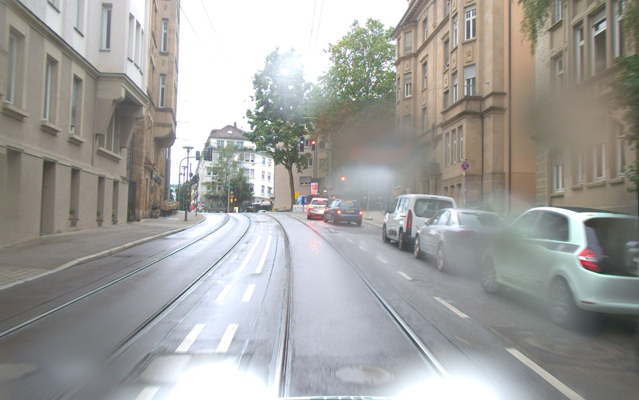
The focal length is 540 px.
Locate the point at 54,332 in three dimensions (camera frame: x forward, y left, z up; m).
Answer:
(5.98, 3.00, -1.44)

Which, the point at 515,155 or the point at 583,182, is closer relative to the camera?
the point at 583,182

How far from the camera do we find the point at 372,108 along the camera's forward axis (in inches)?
2721

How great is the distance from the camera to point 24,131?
15356 mm

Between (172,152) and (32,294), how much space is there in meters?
37.9

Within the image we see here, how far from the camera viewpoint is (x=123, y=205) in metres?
25.1

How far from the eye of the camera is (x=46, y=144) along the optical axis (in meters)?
16.8

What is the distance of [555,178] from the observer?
74.5ft

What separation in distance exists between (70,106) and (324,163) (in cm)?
6038

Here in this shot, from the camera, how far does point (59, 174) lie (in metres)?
17.6

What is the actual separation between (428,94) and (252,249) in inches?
1114

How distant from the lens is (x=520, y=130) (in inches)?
1115

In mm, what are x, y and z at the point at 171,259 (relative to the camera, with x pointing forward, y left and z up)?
(12929, 3688, -1426)

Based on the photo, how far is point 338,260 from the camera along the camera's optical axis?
43.1 ft

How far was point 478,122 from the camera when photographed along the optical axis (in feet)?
98.3

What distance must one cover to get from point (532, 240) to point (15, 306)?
296 inches

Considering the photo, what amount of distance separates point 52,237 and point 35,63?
4.94 m

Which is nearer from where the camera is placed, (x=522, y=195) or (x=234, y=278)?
(x=234, y=278)

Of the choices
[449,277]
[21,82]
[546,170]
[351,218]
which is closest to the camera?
[449,277]

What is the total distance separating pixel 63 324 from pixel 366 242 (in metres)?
13.3

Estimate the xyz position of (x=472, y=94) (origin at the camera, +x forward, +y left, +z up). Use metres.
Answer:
(30.64, -8.44, 5.52)

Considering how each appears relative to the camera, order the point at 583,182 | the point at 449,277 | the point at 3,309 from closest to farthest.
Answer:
1. the point at 3,309
2. the point at 449,277
3. the point at 583,182

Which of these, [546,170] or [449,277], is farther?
[546,170]
